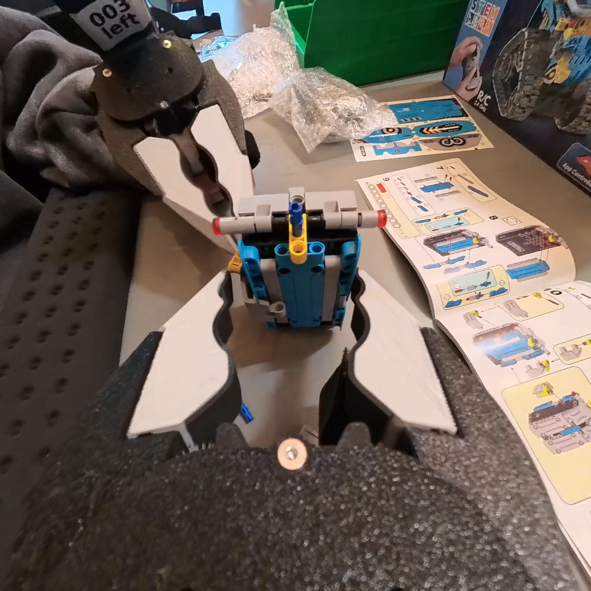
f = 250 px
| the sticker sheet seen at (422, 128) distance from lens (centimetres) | 33 |
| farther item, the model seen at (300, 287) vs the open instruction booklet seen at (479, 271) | open instruction booklet |
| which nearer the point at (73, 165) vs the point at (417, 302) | point at (417, 302) |
